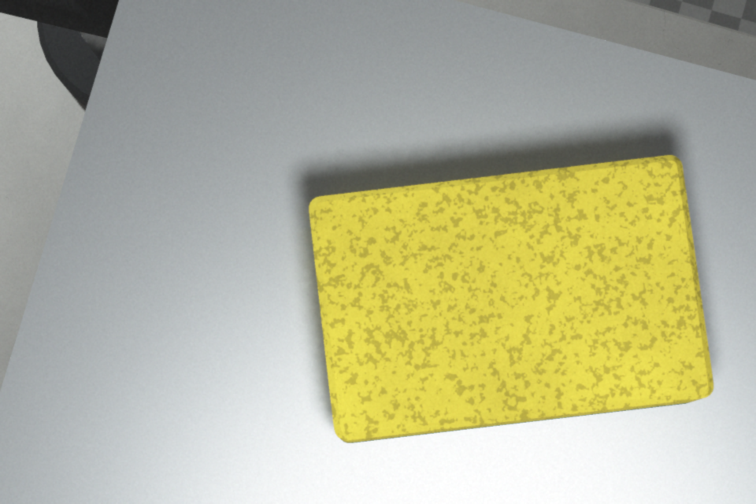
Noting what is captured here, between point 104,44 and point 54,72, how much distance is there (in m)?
0.07

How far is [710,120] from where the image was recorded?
550 mm

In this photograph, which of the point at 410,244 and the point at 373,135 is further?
the point at 373,135

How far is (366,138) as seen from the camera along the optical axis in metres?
0.55

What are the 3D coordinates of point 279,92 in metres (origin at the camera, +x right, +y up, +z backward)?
(-0.031, 0.050, -0.553)

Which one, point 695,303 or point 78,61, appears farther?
point 78,61

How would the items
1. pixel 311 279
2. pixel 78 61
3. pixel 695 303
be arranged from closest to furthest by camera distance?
1. pixel 695 303
2. pixel 311 279
3. pixel 78 61

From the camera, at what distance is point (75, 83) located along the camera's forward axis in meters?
1.04

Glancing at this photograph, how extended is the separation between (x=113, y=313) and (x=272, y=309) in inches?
1.92

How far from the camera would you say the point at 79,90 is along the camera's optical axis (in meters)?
1.04

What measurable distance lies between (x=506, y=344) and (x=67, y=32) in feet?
1.97

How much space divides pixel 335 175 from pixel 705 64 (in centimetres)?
57.2

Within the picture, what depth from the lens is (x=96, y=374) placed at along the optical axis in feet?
1.78

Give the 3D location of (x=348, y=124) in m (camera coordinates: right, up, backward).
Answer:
(-0.009, 0.040, -0.551)

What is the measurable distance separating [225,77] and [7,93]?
553 millimetres

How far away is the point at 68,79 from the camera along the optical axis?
3.413ft

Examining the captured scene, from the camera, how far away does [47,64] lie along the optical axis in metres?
1.08

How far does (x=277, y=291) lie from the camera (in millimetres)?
544

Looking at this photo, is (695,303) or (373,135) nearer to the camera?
(695,303)

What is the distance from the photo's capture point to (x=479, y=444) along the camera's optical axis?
1.763 feet

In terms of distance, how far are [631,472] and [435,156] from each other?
113mm

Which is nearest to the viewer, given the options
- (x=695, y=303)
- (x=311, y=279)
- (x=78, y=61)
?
(x=695, y=303)

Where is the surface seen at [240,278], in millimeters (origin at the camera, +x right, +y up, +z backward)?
(-42, -8, -545)
